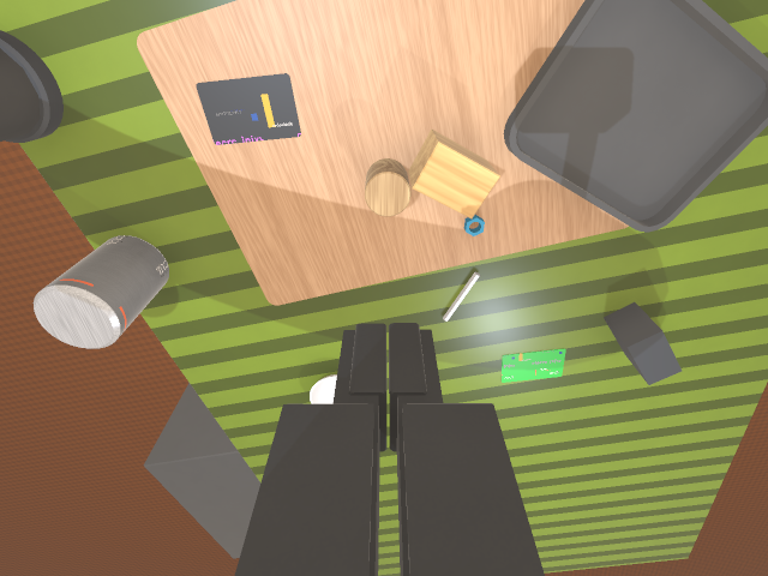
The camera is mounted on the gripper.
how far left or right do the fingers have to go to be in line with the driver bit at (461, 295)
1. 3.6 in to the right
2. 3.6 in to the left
1

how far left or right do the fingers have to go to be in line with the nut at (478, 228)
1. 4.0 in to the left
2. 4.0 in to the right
2

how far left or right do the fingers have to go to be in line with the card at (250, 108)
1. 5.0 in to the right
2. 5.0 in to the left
2

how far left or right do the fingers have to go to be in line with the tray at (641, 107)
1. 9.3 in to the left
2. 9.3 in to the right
2

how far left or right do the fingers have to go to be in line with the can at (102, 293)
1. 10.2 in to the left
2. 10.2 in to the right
1

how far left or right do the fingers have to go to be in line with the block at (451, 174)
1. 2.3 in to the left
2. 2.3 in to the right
2

